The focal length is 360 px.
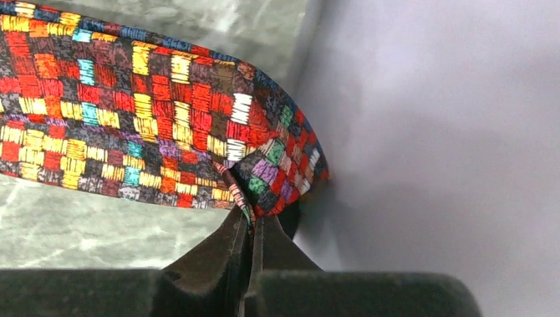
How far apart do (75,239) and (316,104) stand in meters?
0.140

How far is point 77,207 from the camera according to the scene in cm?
17.3

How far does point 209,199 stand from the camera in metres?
0.170

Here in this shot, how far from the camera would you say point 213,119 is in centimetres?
14.3

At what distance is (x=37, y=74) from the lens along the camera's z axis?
5.30 inches

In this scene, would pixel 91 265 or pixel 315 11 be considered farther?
pixel 91 265

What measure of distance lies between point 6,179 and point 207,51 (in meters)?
0.109

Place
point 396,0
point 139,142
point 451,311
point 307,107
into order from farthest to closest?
1. point 307,107
2. point 139,142
3. point 396,0
4. point 451,311

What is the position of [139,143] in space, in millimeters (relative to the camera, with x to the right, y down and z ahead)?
(-61, -7, 155)

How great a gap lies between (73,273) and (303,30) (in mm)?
145

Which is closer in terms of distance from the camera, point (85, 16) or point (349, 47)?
point (85, 16)

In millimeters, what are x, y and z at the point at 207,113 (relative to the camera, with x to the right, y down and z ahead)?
(-29, -18, 142)

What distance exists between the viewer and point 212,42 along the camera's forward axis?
15.0 centimetres

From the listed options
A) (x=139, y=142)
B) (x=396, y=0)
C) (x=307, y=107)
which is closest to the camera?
(x=396, y=0)

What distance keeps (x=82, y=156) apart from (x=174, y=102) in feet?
0.168

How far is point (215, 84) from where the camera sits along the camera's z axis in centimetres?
13.6

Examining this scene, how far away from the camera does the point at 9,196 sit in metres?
0.161

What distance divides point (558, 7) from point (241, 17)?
105 mm

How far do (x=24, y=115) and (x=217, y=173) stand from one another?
0.082 meters

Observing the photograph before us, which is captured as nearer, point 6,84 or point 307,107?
point 6,84

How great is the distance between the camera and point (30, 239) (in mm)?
175

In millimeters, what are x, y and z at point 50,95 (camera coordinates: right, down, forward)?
(-91, -25, 140)

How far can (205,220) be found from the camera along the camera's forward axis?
195 mm
